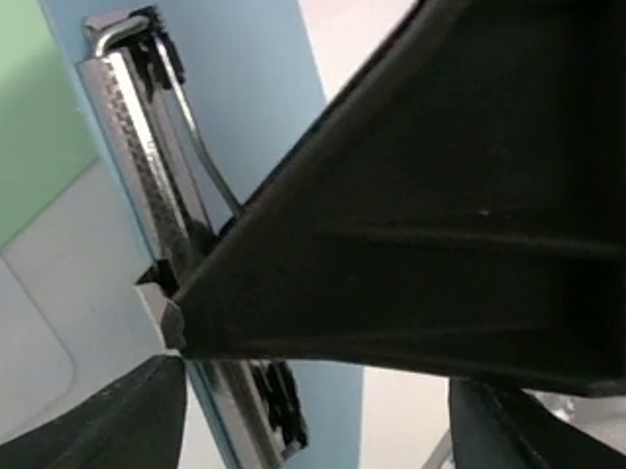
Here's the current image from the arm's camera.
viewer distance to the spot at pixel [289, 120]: 27 cm
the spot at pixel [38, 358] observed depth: 34 cm
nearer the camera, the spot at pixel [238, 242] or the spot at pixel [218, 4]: the spot at pixel [238, 242]
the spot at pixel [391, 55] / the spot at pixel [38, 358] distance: 28 cm
